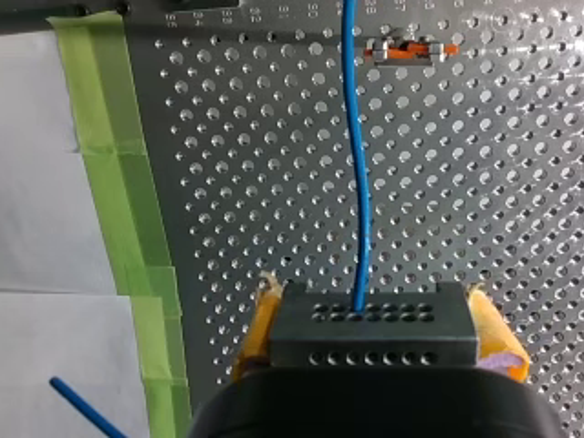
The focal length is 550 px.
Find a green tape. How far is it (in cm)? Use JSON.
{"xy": [92, 35], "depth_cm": 39.0}
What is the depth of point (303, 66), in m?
0.392
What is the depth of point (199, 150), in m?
0.415
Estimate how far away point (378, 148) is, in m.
0.411
